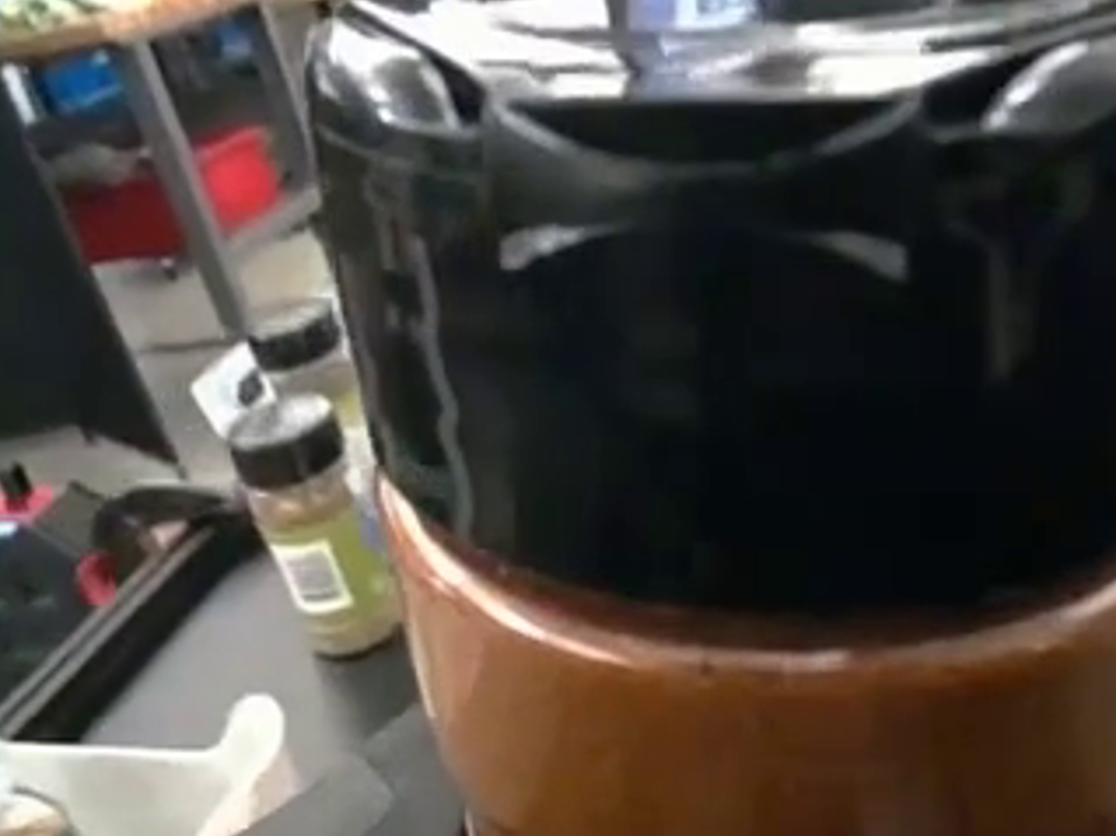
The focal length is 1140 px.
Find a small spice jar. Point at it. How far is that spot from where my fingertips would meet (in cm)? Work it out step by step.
Where the fingertips would meet: at (755, 659), depth ≈ 11.0 cm
Small spice jar: at (285, 438), depth ≈ 44.2 cm
Forward = object depth - fingertip depth = 44.2 - 11.0 = 33.2 cm
Right of the fingertips ≈ -15.3 cm
Down from the fingertips ≈ -2.8 cm
Distance = sqrt(forward^2 + right^2 + down^2) = sqrt(33.2^2 + (-15.3)^2 + (-2.8)^2) = 36.7 cm
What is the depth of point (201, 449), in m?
2.82
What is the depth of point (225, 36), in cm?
325.2
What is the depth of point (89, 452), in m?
2.89
